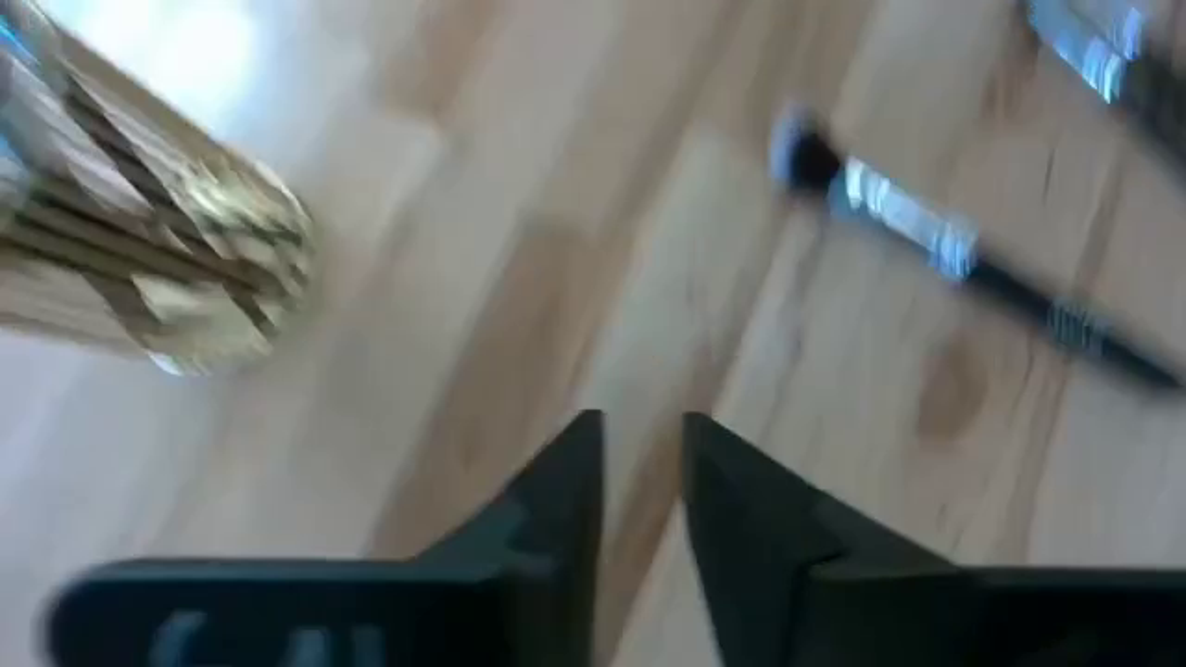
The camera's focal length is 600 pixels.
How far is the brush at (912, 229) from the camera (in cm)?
17.8
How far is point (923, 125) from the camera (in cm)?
19.4
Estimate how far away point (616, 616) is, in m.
0.177
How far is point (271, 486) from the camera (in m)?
0.197
